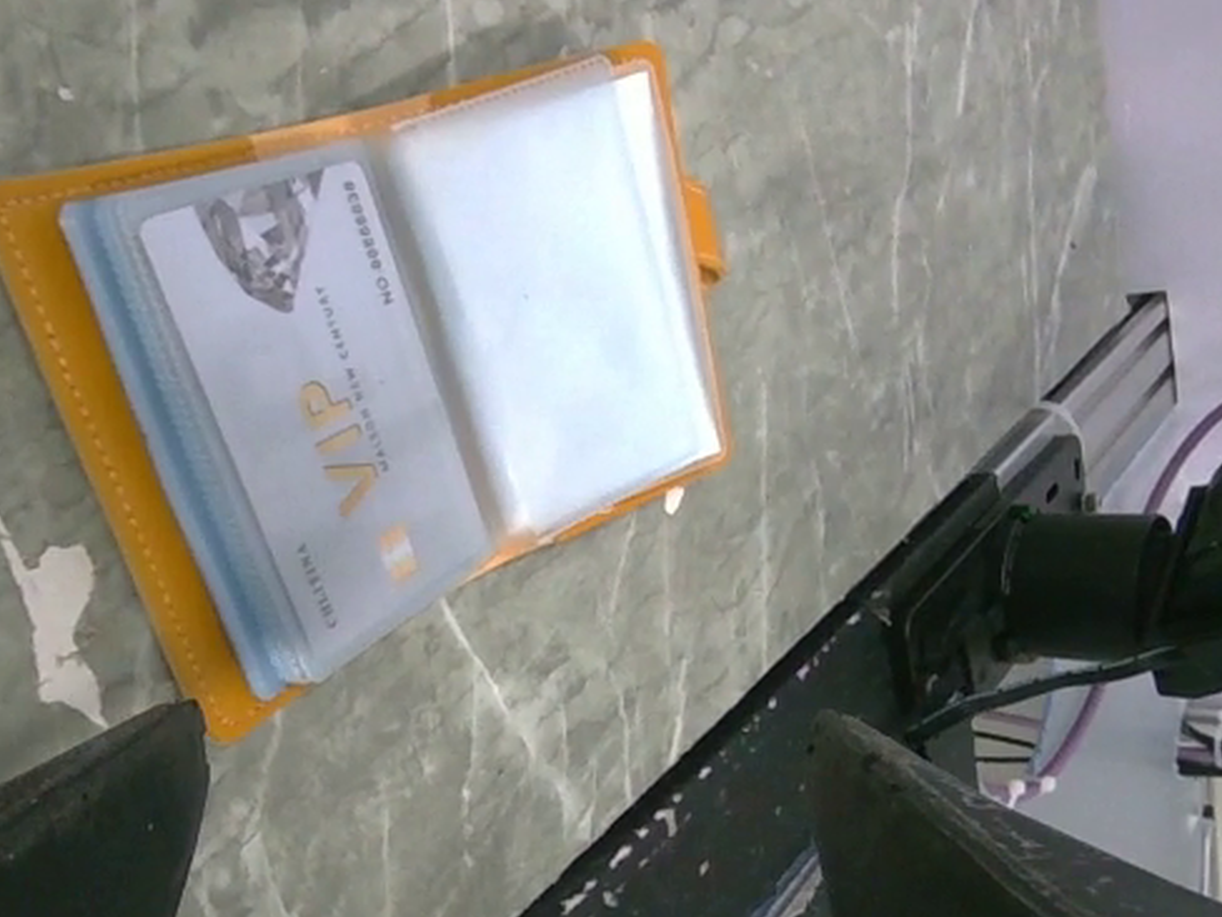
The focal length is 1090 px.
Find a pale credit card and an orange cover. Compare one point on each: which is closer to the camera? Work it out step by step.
Pale credit card: at (274, 259), depth ≈ 20.1 cm
Orange cover: at (23, 201), depth ≈ 17.4 cm
Compare the depths: 17.4 < 20.1
Closer: orange cover
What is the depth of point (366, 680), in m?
0.239
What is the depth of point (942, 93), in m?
0.424
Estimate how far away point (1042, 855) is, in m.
0.092
